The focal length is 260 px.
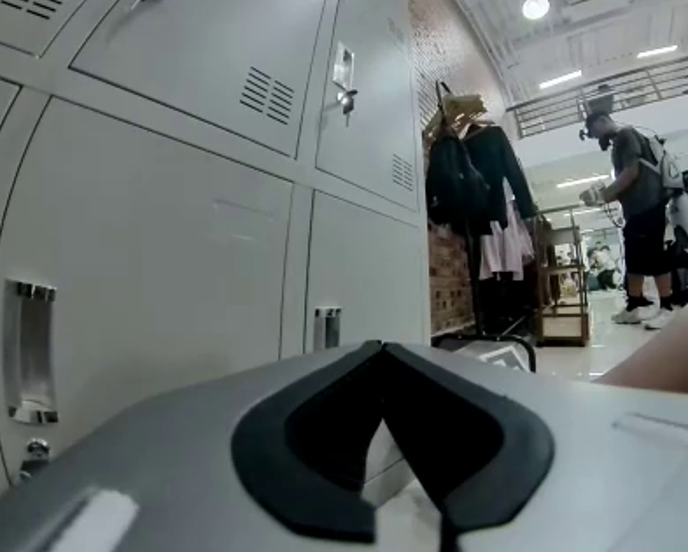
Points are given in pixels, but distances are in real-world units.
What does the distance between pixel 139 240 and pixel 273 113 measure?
0.209 m

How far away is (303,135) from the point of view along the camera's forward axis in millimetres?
313

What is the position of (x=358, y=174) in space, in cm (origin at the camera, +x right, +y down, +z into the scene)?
(1.9, -15.4, 38.2)

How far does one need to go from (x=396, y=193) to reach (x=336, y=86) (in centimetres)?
21.3

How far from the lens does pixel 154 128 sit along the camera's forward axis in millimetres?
196

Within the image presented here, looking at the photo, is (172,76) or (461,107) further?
(461,107)

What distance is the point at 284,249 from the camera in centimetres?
29.4

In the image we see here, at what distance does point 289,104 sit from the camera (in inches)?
11.66

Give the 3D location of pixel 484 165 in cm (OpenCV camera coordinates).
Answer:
(78.1, -59.9, 125.2)

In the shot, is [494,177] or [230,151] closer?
[230,151]

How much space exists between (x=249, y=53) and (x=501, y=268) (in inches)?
68.75

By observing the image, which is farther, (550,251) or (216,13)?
(550,251)

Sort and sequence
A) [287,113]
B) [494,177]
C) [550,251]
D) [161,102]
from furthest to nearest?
1. [550,251]
2. [494,177]
3. [287,113]
4. [161,102]

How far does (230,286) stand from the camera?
25.2 cm

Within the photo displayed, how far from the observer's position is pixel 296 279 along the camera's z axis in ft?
0.999

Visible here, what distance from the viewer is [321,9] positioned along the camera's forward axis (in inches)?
12.94

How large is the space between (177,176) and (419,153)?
1.590 ft

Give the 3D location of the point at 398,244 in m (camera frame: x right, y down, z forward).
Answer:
(0.092, -0.053, 0.442)

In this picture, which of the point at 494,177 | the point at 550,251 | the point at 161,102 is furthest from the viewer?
the point at 550,251

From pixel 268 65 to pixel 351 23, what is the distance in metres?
0.284

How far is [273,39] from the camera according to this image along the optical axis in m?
0.273

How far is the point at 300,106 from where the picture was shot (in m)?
0.308

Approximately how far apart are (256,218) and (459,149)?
1.161 m
